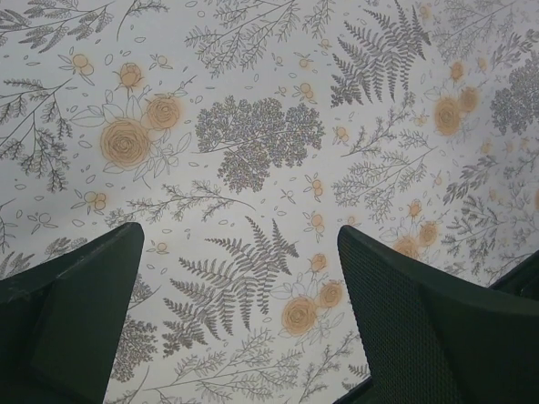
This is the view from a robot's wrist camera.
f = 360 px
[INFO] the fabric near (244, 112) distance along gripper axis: 182 mm.
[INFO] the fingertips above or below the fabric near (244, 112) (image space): Below.
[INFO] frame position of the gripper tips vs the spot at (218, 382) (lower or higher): Higher.
